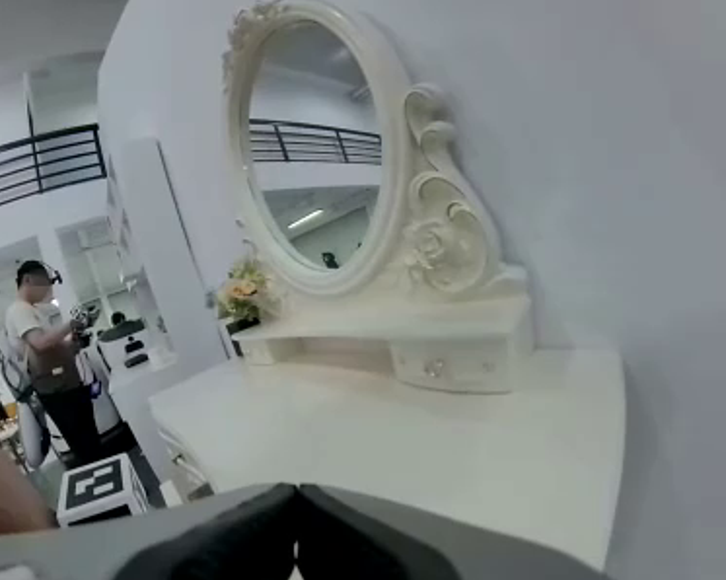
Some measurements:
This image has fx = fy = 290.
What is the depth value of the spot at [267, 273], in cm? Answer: 81.5cm
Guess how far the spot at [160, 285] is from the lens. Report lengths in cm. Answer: 120.0cm
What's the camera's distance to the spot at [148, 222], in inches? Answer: 47.1in
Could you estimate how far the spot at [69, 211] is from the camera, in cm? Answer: 218.7cm
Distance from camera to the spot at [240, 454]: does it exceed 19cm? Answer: yes
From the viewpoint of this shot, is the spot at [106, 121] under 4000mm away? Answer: yes
